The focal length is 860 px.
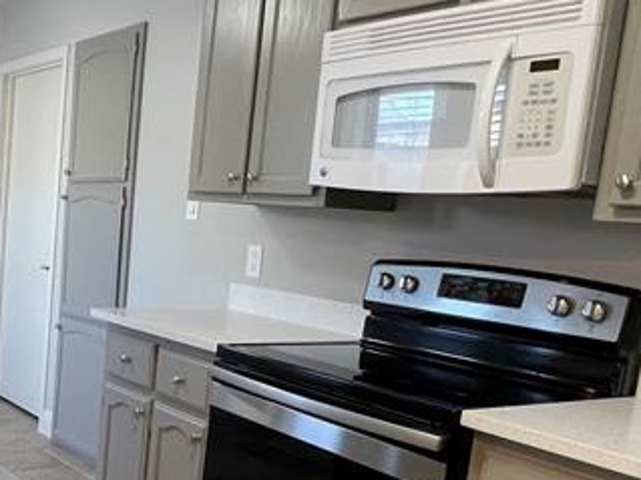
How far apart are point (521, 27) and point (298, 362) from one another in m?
0.89

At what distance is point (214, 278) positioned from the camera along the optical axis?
3.47 m

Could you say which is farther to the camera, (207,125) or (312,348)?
(207,125)

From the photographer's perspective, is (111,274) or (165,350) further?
(111,274)

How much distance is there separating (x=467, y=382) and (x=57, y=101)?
126 inches

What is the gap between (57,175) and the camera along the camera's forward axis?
15.1 feet

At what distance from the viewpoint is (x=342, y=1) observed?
8.51 ft

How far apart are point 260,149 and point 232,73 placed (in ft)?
1.02

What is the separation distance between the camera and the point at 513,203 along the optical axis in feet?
8.27

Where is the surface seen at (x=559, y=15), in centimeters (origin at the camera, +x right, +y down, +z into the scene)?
(46, -46, 210)

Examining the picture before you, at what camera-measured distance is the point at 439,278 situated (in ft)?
8.26

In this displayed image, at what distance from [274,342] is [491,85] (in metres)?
0.91

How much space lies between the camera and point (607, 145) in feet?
6.76

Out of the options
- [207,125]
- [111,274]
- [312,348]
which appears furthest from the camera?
[111,274]

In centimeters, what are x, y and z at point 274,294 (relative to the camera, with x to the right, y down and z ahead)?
(-18, 20, 317)

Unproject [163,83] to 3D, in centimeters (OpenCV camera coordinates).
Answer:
(-71, -69, 384)

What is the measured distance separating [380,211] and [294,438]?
92cm

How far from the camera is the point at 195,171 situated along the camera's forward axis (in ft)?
9.96

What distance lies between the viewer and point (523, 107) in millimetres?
2121

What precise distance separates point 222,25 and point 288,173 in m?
0.64

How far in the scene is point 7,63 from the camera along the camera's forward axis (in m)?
4.96

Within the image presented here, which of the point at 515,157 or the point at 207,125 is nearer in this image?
the point at 515,157

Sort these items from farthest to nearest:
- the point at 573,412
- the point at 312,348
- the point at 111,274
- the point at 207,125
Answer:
the point at 111,274 → the point at 207,125 → the point at 312,348 → the point at 573,412
